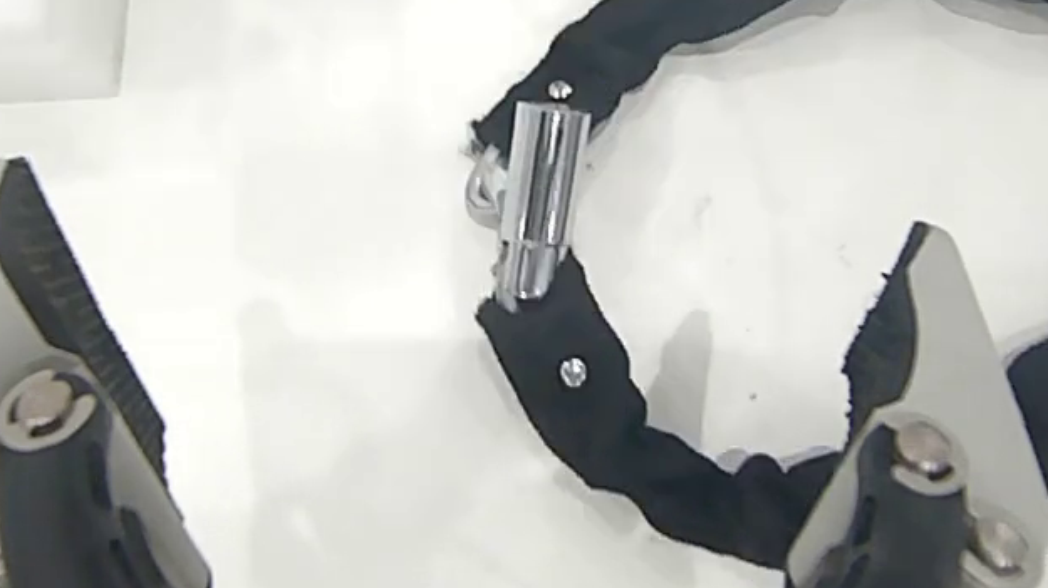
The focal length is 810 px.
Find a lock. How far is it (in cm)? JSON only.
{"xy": [540, 200], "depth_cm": 19.6}
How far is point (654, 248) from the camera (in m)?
0.225
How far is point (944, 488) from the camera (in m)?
0.081
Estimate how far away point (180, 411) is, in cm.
21.8
